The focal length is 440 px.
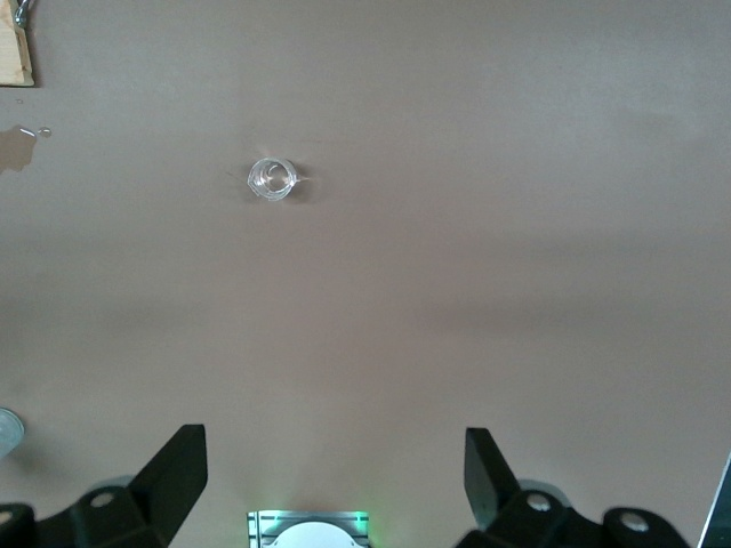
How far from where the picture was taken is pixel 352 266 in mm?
597

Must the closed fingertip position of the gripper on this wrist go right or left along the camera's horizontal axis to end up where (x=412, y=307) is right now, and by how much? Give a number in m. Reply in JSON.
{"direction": "right", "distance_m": 0.073}

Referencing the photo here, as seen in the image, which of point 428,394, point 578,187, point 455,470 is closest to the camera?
point 578,187

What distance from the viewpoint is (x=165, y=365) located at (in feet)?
2.08

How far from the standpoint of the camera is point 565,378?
657mm

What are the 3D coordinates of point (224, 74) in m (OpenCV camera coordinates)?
(-0.171, -0.240, 0.523)

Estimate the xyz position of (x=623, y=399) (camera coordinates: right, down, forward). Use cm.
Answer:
(38.9, 18.8, 67.0)

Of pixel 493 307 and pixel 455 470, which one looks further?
pixel 455 470

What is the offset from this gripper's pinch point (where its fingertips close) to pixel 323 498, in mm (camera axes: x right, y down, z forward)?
(-61, 299, 545)

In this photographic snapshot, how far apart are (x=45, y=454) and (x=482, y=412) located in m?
0.67

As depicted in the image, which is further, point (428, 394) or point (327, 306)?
point (428, 394)

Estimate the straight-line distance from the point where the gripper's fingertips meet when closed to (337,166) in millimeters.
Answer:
442

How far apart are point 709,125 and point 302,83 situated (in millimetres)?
515

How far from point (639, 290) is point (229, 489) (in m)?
0.69

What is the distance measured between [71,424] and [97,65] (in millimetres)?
507

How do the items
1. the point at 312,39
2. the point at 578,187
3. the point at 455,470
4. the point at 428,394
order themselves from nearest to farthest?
the point at 312,39 < the point at 578,187 < the point at 428,394 < the point at 455,470

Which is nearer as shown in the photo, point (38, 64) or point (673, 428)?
point (38, 64)

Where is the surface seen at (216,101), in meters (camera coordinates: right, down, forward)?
(-0.184, -0.212, 0.531)

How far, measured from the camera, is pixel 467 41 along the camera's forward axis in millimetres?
520

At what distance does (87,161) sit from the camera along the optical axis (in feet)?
1.80

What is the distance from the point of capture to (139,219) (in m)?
0.57

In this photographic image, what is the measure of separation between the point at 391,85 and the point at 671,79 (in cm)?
34.5

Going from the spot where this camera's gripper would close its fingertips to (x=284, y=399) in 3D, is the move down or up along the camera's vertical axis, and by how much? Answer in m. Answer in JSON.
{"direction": "down", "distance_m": 0.122}

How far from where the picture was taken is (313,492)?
705mm

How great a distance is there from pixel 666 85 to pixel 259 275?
22.40 inches

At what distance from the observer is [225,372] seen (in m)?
0.64

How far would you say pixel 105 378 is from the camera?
0.64 meters
